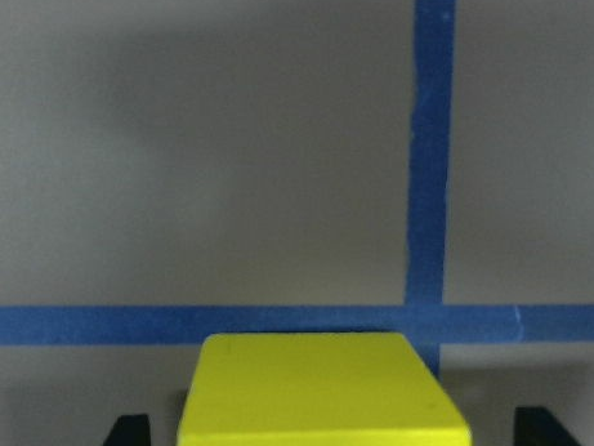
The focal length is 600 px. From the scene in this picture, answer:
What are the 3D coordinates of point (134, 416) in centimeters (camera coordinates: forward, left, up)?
(14.1, 3.8, -4.6)

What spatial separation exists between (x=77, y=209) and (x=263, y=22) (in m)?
0.063

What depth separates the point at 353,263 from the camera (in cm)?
15.0

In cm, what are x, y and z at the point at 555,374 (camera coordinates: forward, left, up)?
(15.8, -6.7, -3.9)

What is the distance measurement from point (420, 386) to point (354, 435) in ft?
0.077

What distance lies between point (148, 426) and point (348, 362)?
2.00 inches

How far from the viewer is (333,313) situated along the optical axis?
0.498ft

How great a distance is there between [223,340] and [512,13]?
0.346 feet

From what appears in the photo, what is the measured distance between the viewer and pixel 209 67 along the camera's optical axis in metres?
0.142

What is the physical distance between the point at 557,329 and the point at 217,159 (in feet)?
0.319

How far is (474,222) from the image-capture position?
15.1 cm

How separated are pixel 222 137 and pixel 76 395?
0.244 ft

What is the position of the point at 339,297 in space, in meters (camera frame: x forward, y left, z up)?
(0.151, -0.011, -0.019)

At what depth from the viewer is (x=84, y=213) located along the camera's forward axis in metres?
0.144

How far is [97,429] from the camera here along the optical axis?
0.152 m

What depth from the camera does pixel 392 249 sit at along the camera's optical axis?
151mm

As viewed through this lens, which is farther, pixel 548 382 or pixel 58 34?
pixel 548 382

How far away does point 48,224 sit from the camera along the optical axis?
0.472ft

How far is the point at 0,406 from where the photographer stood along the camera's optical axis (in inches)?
5.86
